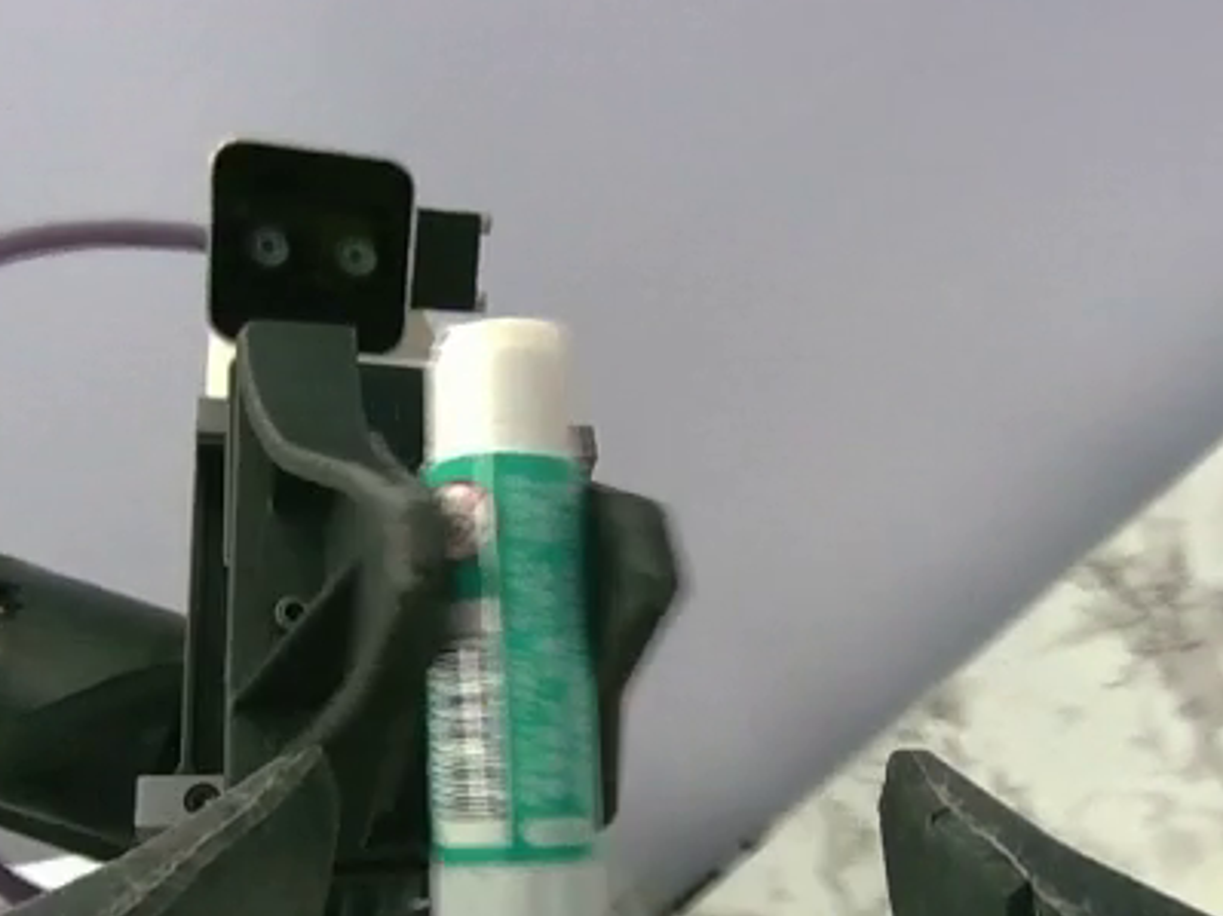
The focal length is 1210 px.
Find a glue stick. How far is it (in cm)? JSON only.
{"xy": [513, 709], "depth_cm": 14.1}
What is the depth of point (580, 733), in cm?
14.3
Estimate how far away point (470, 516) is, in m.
0.144
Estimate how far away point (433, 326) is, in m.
0.276
